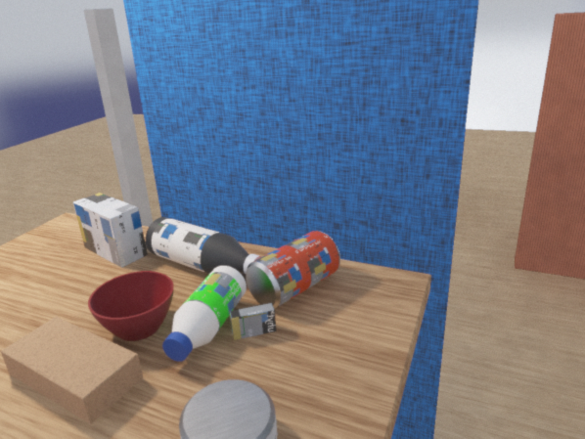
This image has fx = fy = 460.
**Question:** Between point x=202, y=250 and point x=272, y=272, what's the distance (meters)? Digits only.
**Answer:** 0.133

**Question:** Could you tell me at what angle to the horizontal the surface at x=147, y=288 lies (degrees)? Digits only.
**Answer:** 66

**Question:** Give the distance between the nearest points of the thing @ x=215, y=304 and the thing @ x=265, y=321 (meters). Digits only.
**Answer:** 0.006

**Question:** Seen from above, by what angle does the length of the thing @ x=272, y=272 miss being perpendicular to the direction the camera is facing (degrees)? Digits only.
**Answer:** 45

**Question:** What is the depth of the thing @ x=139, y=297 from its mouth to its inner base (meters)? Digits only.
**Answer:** 0.047

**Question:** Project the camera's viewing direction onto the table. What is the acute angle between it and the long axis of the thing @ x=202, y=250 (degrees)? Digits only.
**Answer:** 56

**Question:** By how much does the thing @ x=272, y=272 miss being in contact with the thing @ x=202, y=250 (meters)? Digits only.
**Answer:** 0.006

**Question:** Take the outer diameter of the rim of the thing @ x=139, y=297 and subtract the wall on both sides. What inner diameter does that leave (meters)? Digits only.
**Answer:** 0.096

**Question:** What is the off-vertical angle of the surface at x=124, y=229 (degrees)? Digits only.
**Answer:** 0

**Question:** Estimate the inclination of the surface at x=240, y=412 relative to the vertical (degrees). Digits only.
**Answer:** 90

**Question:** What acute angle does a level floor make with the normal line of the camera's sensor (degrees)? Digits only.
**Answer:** 25

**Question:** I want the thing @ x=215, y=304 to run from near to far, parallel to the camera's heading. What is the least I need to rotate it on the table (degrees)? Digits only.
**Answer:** 19

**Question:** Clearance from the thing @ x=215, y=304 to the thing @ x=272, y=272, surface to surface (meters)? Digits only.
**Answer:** 0.004

